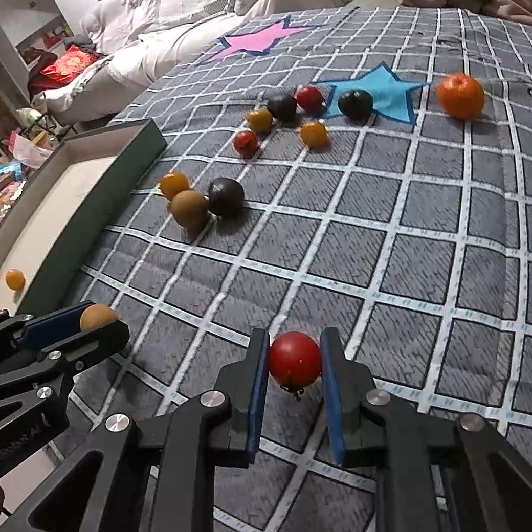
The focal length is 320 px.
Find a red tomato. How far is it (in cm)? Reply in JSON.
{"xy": [295, 359], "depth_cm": 10.8}
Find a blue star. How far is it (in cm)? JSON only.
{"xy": [390, 91], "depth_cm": 23.8}
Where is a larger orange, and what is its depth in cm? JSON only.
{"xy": [460, 93], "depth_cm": 18.8}
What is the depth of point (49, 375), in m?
0.10
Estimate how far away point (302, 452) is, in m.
0.12
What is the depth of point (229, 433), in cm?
7.1
